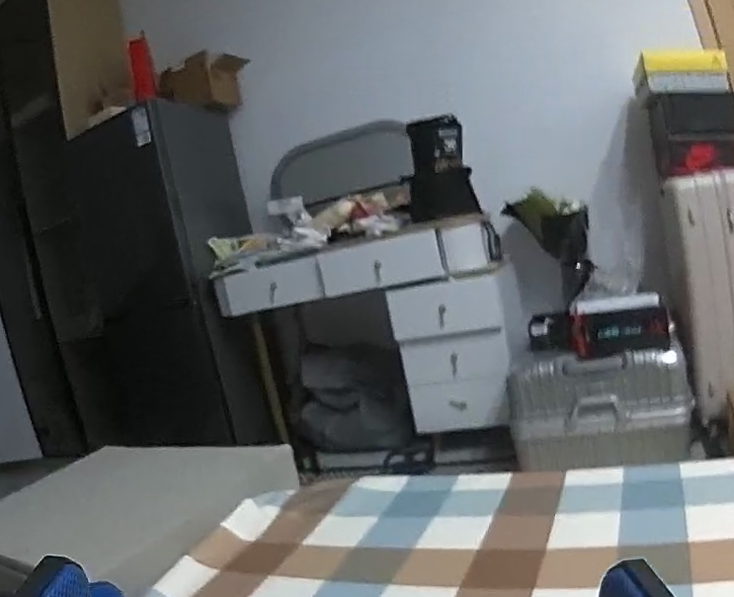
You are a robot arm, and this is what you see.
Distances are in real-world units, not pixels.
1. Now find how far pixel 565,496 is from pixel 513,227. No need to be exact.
160 cm
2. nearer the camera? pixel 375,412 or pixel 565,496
pixel 565,496
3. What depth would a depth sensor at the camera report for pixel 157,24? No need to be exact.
257 cm
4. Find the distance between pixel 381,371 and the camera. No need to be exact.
217 cm
